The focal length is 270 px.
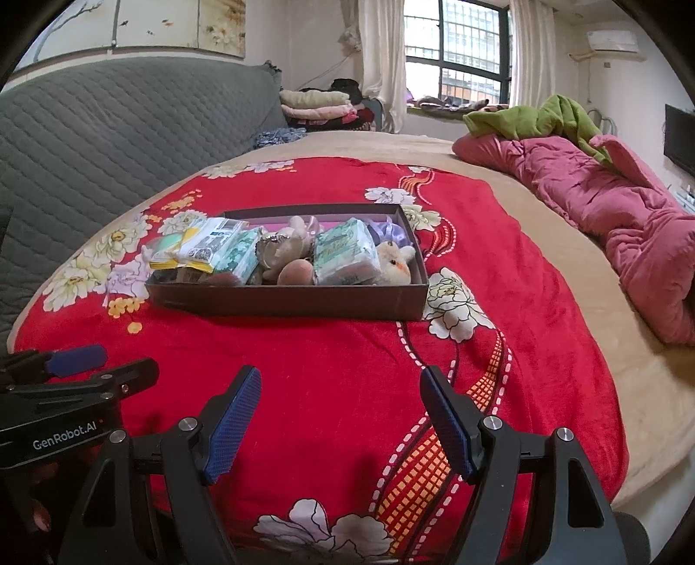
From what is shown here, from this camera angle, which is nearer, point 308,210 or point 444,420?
point 444,420

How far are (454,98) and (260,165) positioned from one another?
3332 millimetres

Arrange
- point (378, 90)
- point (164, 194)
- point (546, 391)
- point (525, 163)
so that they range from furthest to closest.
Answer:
point (378, 90) > point (525, 163) > point (164, 194) > point (546, 391)

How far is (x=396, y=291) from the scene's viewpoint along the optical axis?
22.2 cm

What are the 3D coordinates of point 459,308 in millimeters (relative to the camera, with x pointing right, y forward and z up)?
(104, 223, -9)

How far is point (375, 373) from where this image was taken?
0.665 ft

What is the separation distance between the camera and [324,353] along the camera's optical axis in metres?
0.217

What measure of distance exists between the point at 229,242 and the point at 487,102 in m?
3.173

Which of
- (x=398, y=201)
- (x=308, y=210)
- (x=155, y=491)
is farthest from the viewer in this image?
(x=398, y=201)

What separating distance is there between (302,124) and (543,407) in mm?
2037

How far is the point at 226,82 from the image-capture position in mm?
906

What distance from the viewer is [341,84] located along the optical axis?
206.4 cm

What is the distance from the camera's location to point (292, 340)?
0.747 feet

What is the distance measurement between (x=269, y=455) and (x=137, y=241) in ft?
1.469

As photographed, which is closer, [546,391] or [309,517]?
[309,517]

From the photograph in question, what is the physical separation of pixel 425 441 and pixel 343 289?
134 millimetres

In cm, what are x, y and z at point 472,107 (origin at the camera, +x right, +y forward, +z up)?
(139.3, 209.4, 204.9)

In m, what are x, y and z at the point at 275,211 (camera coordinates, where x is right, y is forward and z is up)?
(-0.110, 0.413, 0.141)

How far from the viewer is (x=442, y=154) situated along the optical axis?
99.3 cm

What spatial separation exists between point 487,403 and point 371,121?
2490 millimetres

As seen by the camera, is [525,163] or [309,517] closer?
[309,517]

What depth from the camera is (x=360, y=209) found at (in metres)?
0.403

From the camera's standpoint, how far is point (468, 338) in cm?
20.1
